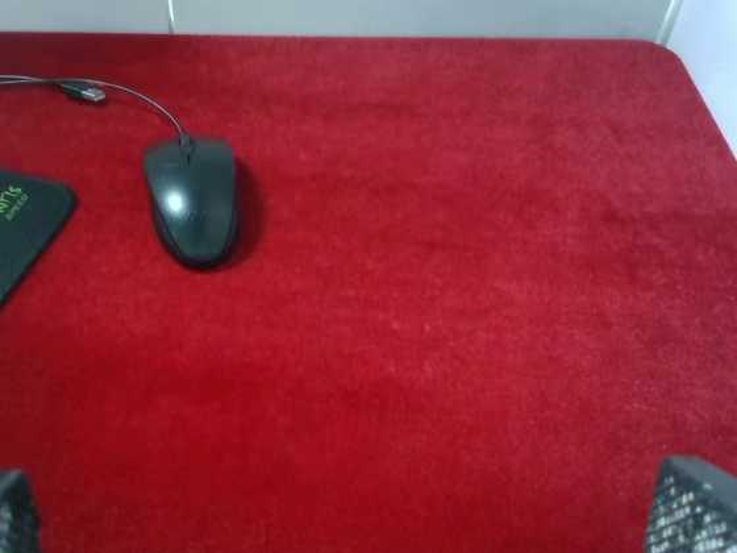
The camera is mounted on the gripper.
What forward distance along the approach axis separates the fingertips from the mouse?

38.4 cm.

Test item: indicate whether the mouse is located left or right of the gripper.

Left.

